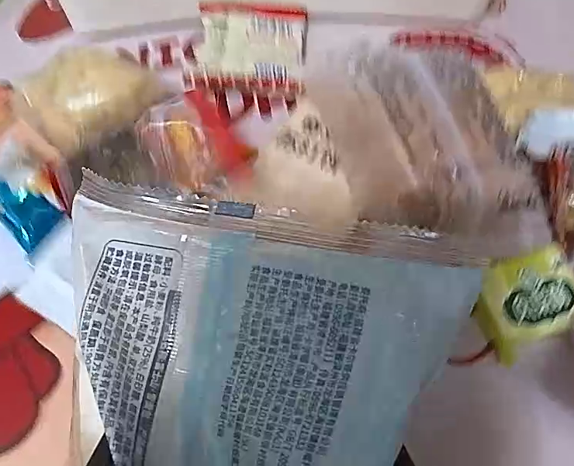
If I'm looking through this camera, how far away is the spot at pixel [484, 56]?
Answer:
That's 306 millimetres.
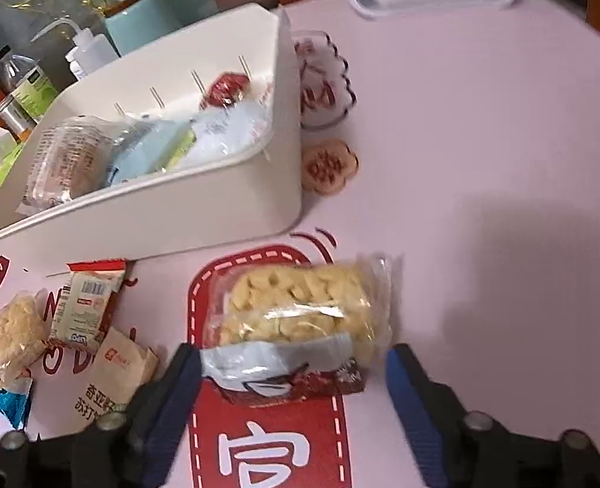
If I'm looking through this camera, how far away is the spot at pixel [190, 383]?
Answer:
That's 101 millimetres.
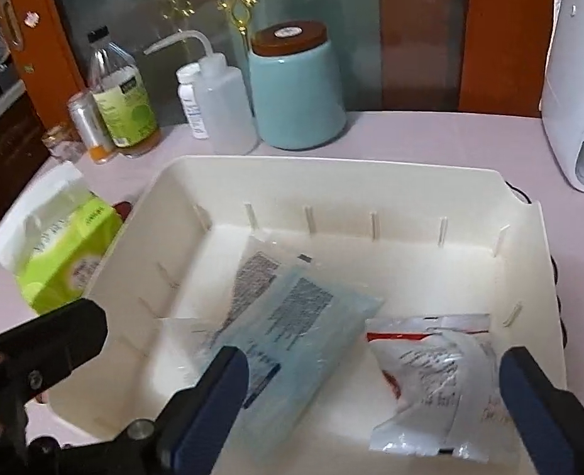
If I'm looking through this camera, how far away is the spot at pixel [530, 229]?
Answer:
That's 240 millimetres.
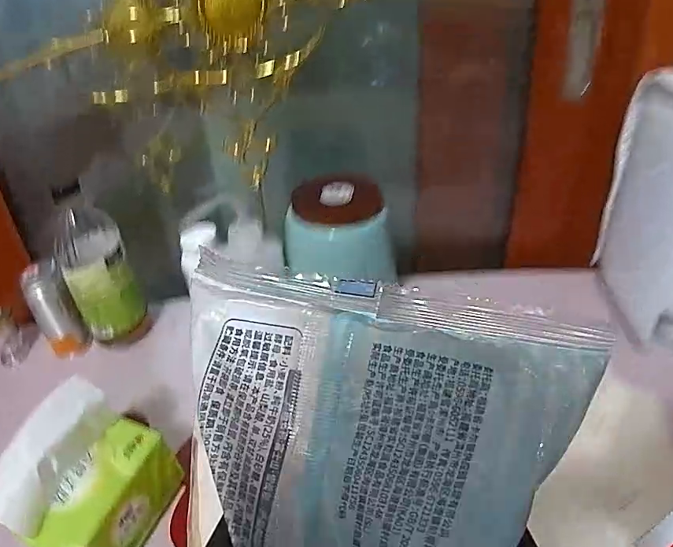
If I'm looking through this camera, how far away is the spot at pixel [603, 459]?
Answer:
That's 349 millimetres.
